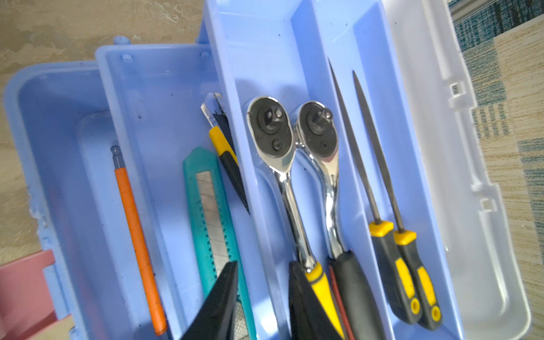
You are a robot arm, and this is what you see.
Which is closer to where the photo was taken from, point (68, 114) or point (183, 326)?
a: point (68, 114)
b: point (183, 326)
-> b
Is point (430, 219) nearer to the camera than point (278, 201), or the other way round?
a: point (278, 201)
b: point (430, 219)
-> a
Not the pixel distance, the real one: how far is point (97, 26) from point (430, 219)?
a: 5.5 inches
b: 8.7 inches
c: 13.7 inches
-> c
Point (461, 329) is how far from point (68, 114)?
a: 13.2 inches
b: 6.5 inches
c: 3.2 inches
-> a
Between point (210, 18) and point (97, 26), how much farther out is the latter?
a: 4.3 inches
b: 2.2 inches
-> a
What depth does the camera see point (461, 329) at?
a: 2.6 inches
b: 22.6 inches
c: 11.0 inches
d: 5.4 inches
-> d
